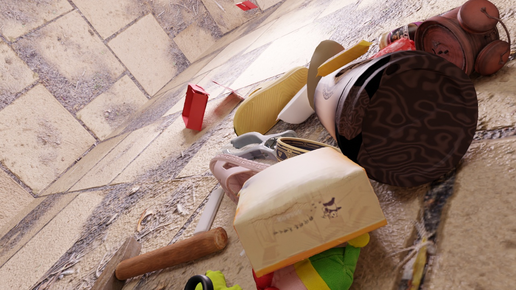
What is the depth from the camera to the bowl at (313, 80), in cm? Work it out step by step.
Edges: (340, 43), (309, 104)
Actual size across the line of sight ≈ 14.3 cm
Apparent size = √((340 - 309)² + (104 - 43)²) = 68 px
Focal length ≈ 370 px
Distance = focal length × actual size / apparent size = 370 × 14.3 / 68 = 77.8 cm
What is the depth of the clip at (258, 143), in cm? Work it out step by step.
Edges: (219, 153), (296, 135)
Actual size across the line of sight ≈ 15.7 cm
Apparent size = √((296 - 219)² + (153 - 135)²) = 79 px
Distance = focal length × actual size / apparent size = 370 × 15.7 / 79 = 73.5 cm
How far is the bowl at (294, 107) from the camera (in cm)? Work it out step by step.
Edges: (306, 86), (277, 118)
Actual size across the line of sight ≈ 9.7 cm
Apparent size = √((306 - 277)² + (118 - 86)²) = 43 px
Distance = focal length × actual size / apparent size = 370 × 9.7 / 43 = 83.5 cm
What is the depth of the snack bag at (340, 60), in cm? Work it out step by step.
Edges: (317, 74), (372, 43)
Actual size across the line of sight ≈ 9.4 cm
Apparent size = √((372 - 317)² + (74 - 43)²) = 63 px
Distance = focal length × actual size / apparent size = 370 × 9.4 / 63 = 55.2 cm
